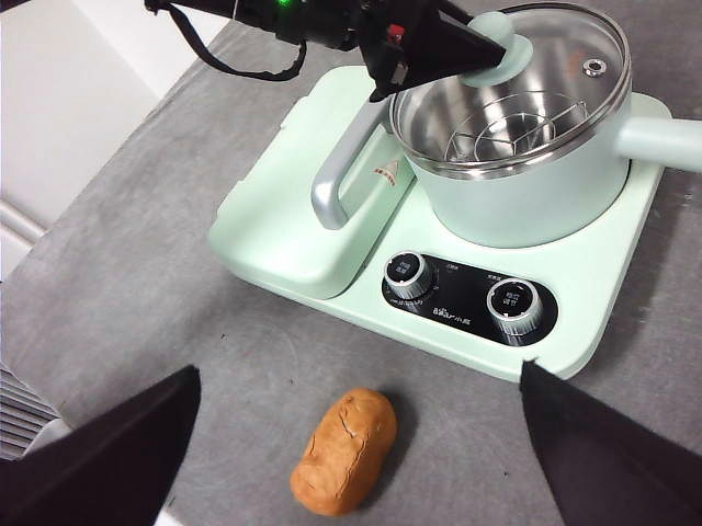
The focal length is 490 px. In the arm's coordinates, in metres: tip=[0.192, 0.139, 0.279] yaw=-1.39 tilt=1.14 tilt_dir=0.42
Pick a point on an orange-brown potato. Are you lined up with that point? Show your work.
Orange-brown potato: at (342, 449)
Spot straight below the gripper: below the picture
Gap right in the picture: about -0.115 m
Gap up in the picture: about 0.068 m
Picture right, in the arm's axes = (cos(yaw), sin(yaw)) = (cos(-1.39), sin(-1.39)) = (0.180, -0.984)
Picture up, in the arm's axes = (-sin(yaw), cos(yaw)) = (0.984, 0.180)
Move = gap right * picture right + gap up * picture up = -0.115 * (0.180, -0.984) + 0.068 * (0.984, 0.180) = (0.046, 0.125) m
Goal = tip + move = (0.192, 0.139) + (0.046, 0.125) = (0.238, 0.264) m
Distance to move = sqrt(0.046^2 + 0.125^2) = 0.133 m
Lined up (within 0.02 m)? 0.133 >= 0.02, so no
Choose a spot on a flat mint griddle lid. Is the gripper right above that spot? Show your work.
Flat mint griddle lid: at (297, 219)
Spot straight below the gripper: below the picture
Gap right in the picture: about -0.136 m
Gap up in the picture: about 0.255 m
Picture right, in the arm's axes = (cos(yaw), sin(yaw)) = (cos(-1.39), sin(-1.39)) = (0.180, -0.984)
Picture up, in the arm's axes = (-sin(yaw), cos(yaw)) = (0.984, 0.180)
Move = gap right * picture right + gap up * picture up = -0.136 * (0.180, -0.984) + 0.255 * (0.984, 0.180) = (0.226, 0.180) m
Goal = tip + move = (0.192, 0.139) + (0.226, 0.180) = (0.418, 0.319) m
Distance to move = sqrt(0.226^2 + 0.180^2) = 0.289 m
Lined up (within 0.02 m)? 0.289 >= 0.02, so no
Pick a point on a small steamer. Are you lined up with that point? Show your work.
Small steamer: at (516, 202)
Spot straight below the gripper: below the picture
Gap right in the picture: about 0.042 m
Gap up in the picture: about 0.182 m
Picture right, in the arm's axes = (cos(yaw), sin(yaw)) = (cos(-1.39), sin(-1.39)) = (0.180, -0.984)
Picture up, in the arm's axes = (-sin(yaw), cos(yaw)) = (0.984, 0.180)
Move = gap right * picture right + gap up * picture up = 0.042 * (0.180, -0.984) + 0.182 * (0.984, 0.180) = (0.187, -0.009) m
Goal = tip + move = (0.192, 0.139) + (0.187, -0.009) = (0.379, 0.130) m
Distance to move = sqrt(0.187^2 + (-0.009)^2) = 0.187 m
Lined up (within 0.02 m)? 0.187 >= 0.02, so no
